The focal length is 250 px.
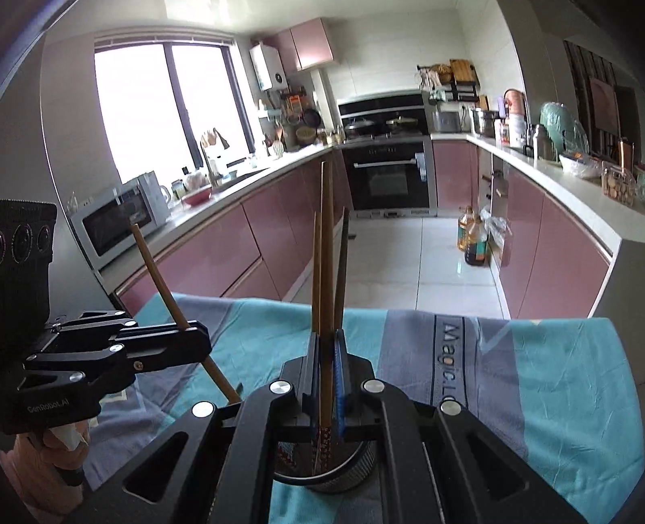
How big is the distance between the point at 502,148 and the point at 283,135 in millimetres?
2044

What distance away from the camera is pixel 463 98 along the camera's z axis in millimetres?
1863

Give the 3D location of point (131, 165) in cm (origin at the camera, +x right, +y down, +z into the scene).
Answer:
(-118.9, -62.7, 112.4)

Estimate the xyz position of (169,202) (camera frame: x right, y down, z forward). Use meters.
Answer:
(-0.946, -0.385, 1.304)

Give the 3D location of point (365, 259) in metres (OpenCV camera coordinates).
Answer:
(0.331, -0.023, 1.895)

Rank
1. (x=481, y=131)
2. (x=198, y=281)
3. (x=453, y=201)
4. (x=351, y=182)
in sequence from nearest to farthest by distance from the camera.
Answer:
(x=198, y=281), (x=481, y=131), (x=453, y=201), (x=351, y=182)

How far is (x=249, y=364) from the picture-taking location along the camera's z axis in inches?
12.27

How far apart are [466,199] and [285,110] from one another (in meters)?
2.104

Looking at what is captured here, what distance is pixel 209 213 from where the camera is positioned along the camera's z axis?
3.231 ft

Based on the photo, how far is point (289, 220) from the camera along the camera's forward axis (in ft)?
5.329

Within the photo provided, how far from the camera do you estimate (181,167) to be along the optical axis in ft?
4.560

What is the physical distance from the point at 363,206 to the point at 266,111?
1390 millimetres

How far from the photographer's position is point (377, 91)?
220.5 cm

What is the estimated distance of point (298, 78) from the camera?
232.8cm

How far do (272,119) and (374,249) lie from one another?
5.413 ft

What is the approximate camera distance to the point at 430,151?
6.251 ft

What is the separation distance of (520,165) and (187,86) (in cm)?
227.3

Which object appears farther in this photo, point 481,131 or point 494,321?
point 481,131

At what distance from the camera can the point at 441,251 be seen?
1745 millimetres

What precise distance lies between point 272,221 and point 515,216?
1.313 m

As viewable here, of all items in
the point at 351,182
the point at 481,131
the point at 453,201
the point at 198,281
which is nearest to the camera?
the point at 198,281

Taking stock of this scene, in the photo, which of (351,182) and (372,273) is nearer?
(372,273)
